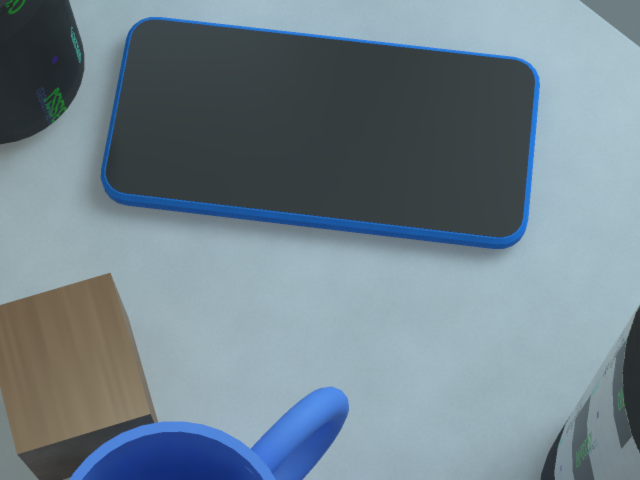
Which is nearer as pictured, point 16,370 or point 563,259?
point 16,370

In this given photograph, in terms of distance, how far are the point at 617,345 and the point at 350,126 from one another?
185 mm

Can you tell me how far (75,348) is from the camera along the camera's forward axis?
481 millimetres

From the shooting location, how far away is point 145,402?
0.47m

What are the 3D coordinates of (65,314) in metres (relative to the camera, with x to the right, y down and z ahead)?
(-0.080, 0.023, 0.485)

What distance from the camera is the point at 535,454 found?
518 mm

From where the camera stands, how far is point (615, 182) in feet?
1.81

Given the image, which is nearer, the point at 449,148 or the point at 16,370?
the point at 16,370

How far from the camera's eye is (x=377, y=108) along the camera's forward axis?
55.4cm

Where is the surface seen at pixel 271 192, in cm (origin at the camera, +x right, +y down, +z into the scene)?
(-1.7, -1.7, 54.3)

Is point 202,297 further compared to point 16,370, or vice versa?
point 202,297

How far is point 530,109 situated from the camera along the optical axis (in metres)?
0.55

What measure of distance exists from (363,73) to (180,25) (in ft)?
0.23

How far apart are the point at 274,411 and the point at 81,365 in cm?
7.6

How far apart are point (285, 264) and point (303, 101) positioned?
0.06 metres

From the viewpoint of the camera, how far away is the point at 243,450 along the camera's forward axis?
17.05 inches

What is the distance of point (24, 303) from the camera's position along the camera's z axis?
0.49 m

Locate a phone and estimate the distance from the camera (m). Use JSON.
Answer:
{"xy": [323, 132], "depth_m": 0.550}
